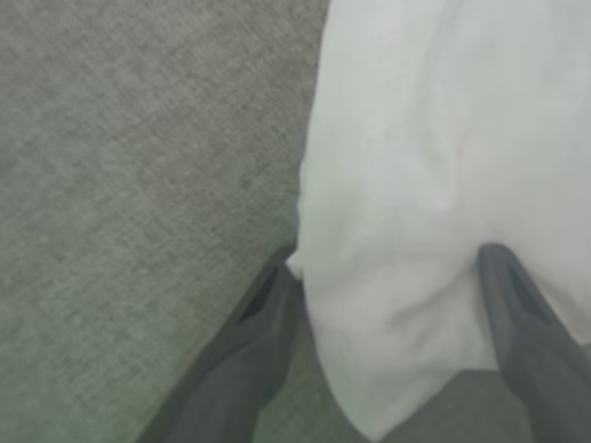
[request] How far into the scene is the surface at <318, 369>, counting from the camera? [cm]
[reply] 9.7 centimetres
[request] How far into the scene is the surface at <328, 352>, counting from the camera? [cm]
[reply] 9.6 centimetres
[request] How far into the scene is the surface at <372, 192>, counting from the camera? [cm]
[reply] 9.4 centimetres
